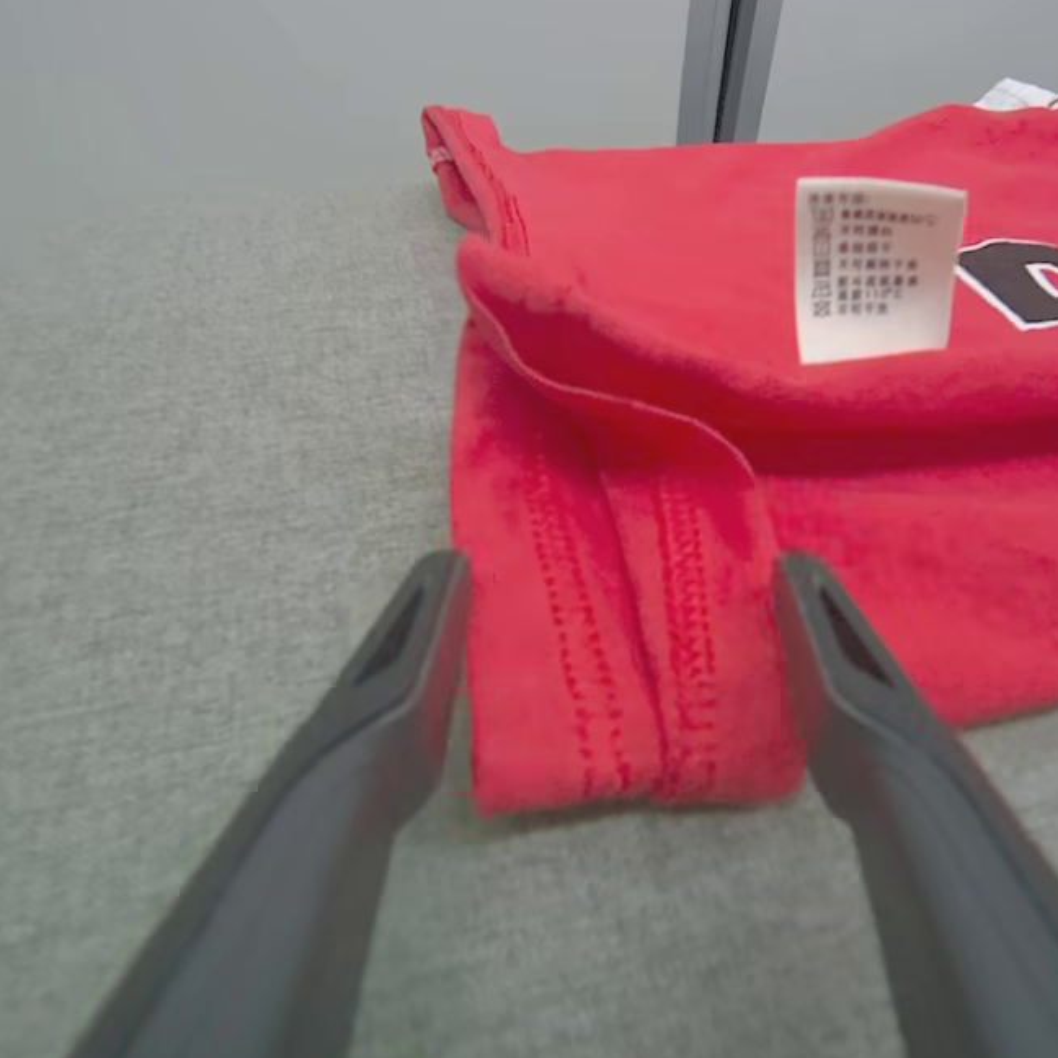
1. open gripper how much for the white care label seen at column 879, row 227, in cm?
I'd put it at 2.7 centimeters.
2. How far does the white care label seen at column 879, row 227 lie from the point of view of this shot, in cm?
Its depth is about 13.1 centimeters.
